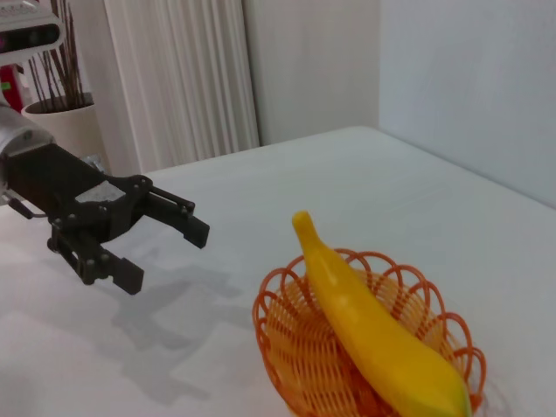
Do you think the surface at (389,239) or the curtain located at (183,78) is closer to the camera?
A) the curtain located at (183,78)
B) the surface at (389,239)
B
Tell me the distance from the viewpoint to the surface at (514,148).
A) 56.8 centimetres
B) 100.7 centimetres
A
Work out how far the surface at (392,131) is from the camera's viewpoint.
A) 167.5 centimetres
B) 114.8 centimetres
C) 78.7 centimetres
C
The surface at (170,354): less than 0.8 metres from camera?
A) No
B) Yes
B
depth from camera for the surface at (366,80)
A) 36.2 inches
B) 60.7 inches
A
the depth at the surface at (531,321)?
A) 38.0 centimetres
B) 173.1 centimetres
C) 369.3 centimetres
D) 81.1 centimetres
A
